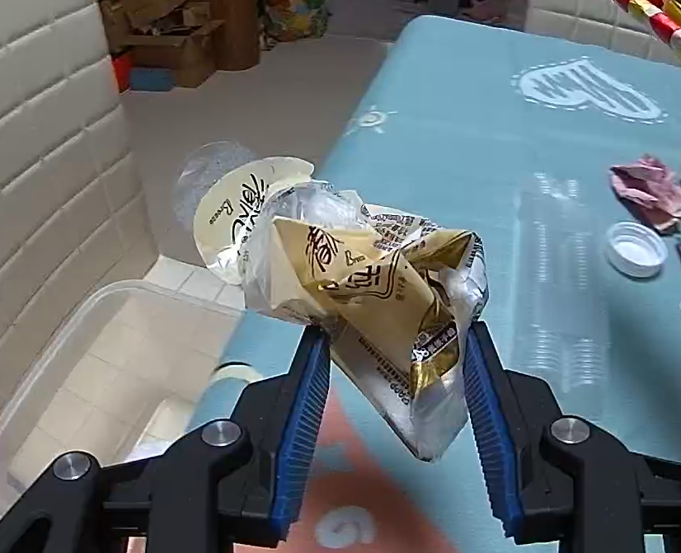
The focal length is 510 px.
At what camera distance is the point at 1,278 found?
43.7 cm

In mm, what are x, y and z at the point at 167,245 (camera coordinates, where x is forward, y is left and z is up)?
(1392, 495, 79)

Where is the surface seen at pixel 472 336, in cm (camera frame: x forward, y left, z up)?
(11.1, -2.9, -1.4)

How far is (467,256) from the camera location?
0.388 feet

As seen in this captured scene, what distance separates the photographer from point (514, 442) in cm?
7.8

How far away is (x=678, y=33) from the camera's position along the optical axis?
0.422ft

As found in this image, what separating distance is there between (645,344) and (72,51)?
1.835 feet

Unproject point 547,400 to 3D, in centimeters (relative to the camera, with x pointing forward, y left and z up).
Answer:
(8.8, -3.8, -2.4)

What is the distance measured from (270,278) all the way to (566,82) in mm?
463

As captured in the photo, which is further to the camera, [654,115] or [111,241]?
[111,241]

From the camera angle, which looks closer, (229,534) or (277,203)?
(229,534)

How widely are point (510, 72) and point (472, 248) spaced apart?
41.5 centimetres

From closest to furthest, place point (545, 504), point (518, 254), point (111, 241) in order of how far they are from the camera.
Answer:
1. point (545, 504)
2. point (518, 254)
3. point (111, 241)

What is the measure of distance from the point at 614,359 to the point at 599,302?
3.9 cm

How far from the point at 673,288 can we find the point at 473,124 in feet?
0.674

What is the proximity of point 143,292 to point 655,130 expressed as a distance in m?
0.503

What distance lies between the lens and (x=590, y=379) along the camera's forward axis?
0.200m

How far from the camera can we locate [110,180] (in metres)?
0.559

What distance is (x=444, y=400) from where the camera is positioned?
0.118 metres

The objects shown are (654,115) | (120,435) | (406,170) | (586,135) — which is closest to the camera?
(406,170)

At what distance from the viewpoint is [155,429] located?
52.2cm

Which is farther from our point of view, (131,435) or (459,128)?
(131,435)

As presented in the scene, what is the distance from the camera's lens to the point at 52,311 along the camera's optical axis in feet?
1.711
